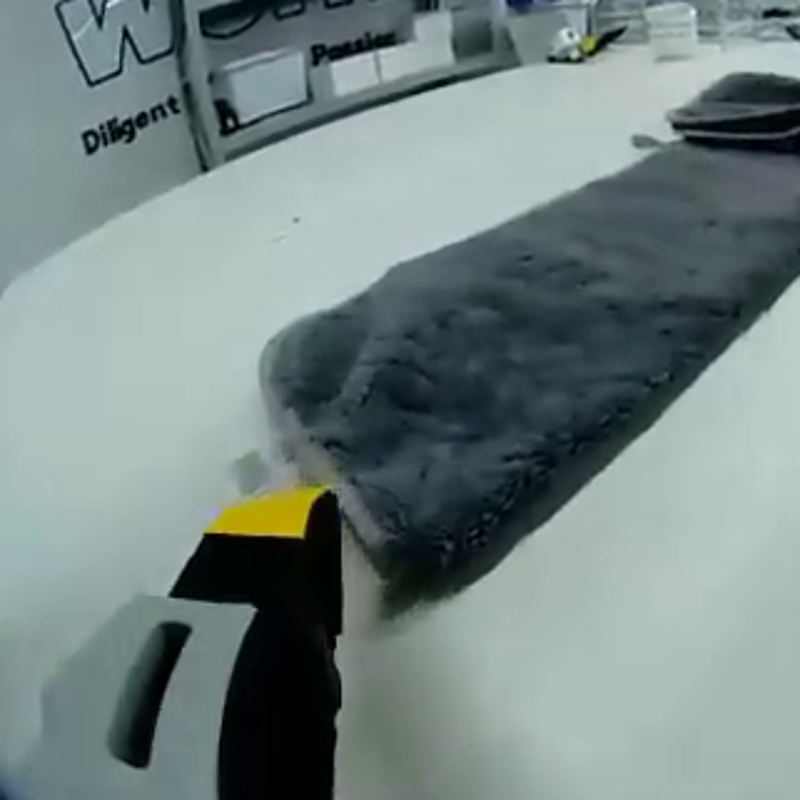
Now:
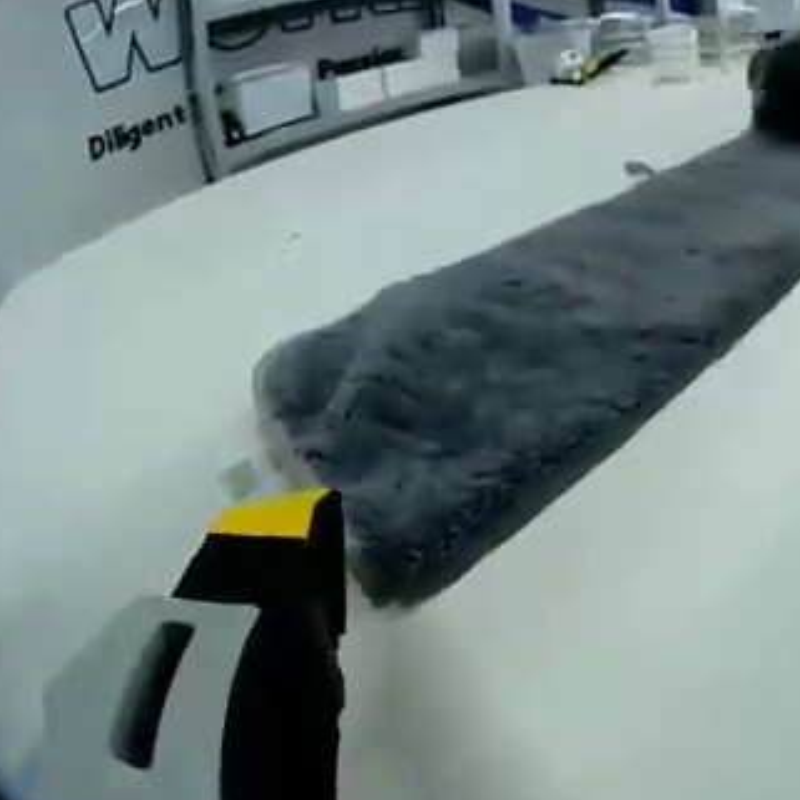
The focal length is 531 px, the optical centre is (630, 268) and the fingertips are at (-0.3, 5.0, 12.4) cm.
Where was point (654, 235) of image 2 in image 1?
[670, 207]
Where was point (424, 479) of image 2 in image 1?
[449, 465]
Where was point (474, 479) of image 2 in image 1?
[504, 463]
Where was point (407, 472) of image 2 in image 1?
[431, 458]
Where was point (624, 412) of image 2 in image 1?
[656, 387]
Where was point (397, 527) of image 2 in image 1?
[424, 516]
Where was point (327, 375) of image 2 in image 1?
[340, 359]
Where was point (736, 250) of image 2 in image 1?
[755, 221]
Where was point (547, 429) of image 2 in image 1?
[576, 409]
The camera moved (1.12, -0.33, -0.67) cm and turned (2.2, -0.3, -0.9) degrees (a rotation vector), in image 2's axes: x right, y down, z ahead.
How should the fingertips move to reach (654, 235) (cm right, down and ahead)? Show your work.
In image 1: (670, 207)
Lens distortion: small
Without the rotation = (670, 207) rotated by (-2.2, 0.3, 0.9) degrees = (673, 228)
Disparity in x = 673 − 654 = 19 px
Pixels from centre = 673 − 630 = 43 px
Depth = (focal length × move right − pixels from centre × move ahead) / disparity = (531 × 1.12 − 43 × (-0.67)) / 19 = (594.72 − (-28.81)) / 19 = 623.53 / 19 = 32.8 cm
Right of the camera = (x − centre x) × depth / focal length = (654 − 630) × 32.8 / 531 = 1.5 cm
Down from the camera = (y − centre y) × depth / focal length = (235 − 268) × 32.8 / 531 = -2.0 cm
From the fingertips = (right, down, depth) − fingertips = (1.5, -2.0, 32.8) − (-0.3, 5.0, 12.4) = (1.8, -7.0, 20.4) cm
Between the fingers? no
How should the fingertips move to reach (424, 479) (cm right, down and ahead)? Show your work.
In image 1: (449, 465)
Lens distortion: too large to triangulate
Estimated depth ≈ 15.0 cm
Right of the camera ≈ -6.5 cm
Down from the camera ≈ 6.7 cm
From the fingertips = (right, down, depth) − fingertips = (-6.5, 6.7, 15.0) − (-0.3, 5.0, 12.4) = (-6.2, 1.7, 2.6) cm
Between the fingers? no
